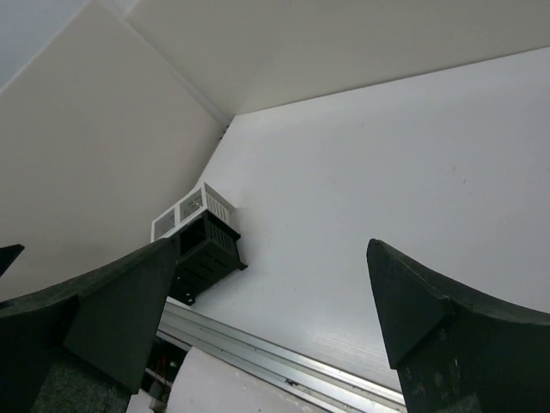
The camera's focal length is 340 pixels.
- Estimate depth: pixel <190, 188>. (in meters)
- 1.201 meters
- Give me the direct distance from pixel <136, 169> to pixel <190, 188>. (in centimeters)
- 20.3 centimeters
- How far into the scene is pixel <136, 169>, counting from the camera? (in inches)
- 41.6 inches
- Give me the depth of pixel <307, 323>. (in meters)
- 0.631 meters
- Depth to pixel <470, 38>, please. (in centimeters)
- 70.2 centimeters
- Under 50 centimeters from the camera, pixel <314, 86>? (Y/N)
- N
